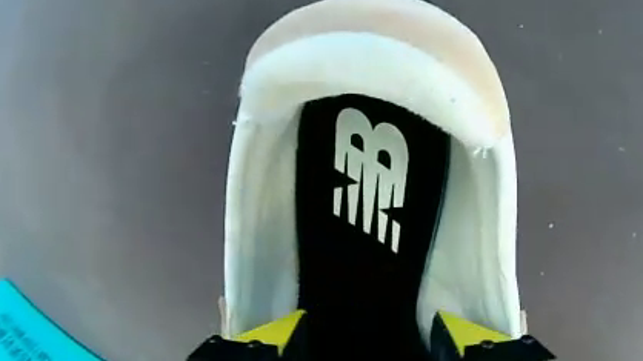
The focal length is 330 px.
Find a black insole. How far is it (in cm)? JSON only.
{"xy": [368, 260], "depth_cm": 13.7}
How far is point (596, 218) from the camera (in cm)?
17.0
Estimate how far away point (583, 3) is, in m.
0.136
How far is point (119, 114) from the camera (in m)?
0.168
